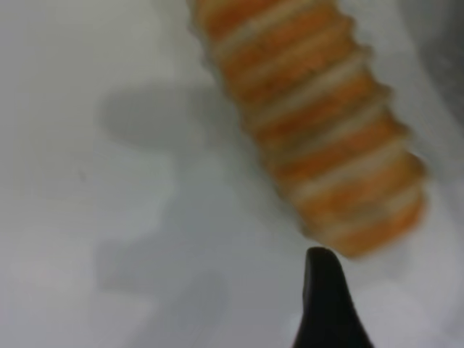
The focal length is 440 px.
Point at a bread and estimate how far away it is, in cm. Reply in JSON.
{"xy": [328, 134], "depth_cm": 18.6}
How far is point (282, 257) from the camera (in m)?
0.23
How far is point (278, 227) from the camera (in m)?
0.23
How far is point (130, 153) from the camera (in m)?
0.22
